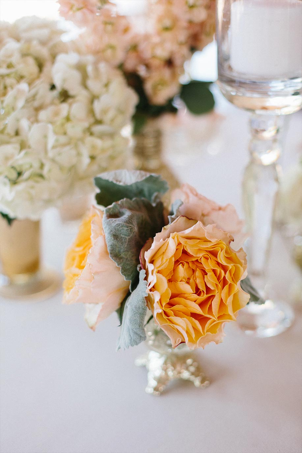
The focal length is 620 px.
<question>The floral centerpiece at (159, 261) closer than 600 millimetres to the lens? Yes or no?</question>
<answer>yes</answer>
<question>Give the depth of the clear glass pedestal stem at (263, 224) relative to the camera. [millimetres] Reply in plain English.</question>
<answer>546 millimetres from the camera.</answer>
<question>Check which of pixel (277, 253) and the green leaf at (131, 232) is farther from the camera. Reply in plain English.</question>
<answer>Probably pixel (277, 253).</answer>
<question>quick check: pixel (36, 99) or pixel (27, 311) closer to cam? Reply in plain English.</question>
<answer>Looks like pixel (36, 99).</answer>
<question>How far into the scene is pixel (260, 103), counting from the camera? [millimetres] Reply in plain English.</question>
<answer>Looks like 479 millimetres.</answer>
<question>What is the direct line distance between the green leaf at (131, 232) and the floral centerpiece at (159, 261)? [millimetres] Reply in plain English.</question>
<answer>Close to 34 millimetres.</answer>
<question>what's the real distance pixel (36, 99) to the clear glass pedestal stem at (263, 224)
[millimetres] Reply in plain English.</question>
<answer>roughly 220 millimetres</answer>
